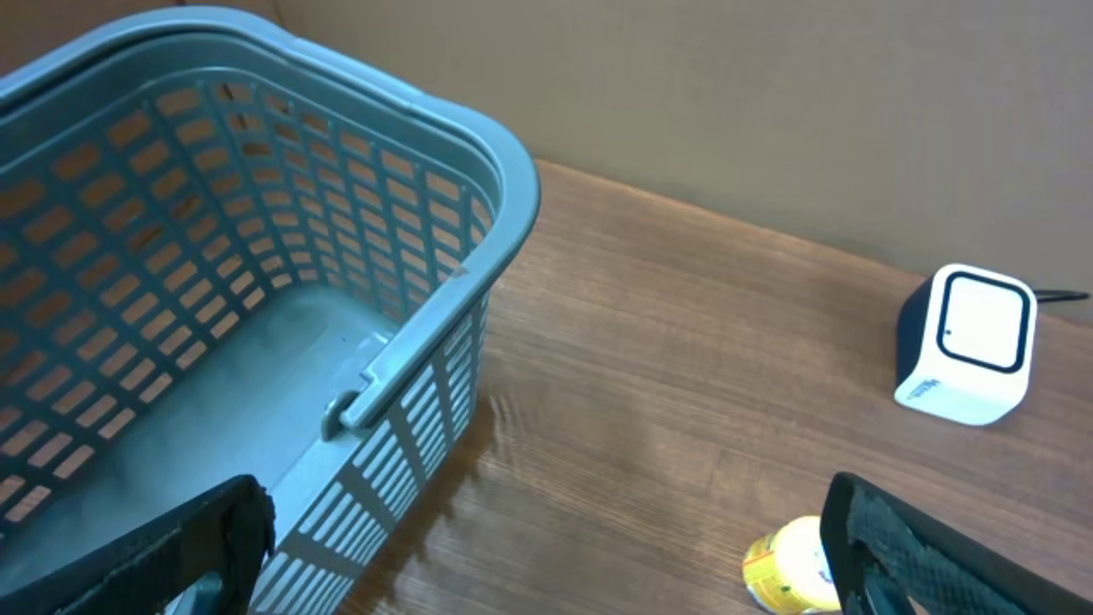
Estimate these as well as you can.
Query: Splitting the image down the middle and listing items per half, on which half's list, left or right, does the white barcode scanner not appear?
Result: left
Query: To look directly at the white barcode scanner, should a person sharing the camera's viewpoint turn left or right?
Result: right
